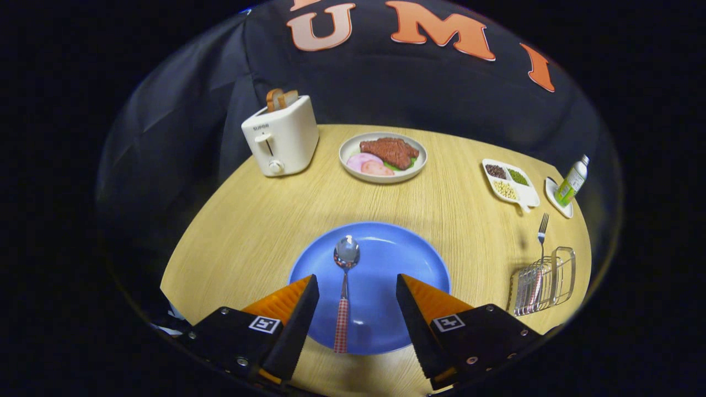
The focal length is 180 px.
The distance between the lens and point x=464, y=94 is 418 mm.
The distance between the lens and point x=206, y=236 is 286 mm.
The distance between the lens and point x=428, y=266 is 215 mm.
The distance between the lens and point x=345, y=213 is 310 mm.
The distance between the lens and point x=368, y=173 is 357 mm.
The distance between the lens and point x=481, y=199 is 303 mm.
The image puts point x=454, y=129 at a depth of 555 mm.
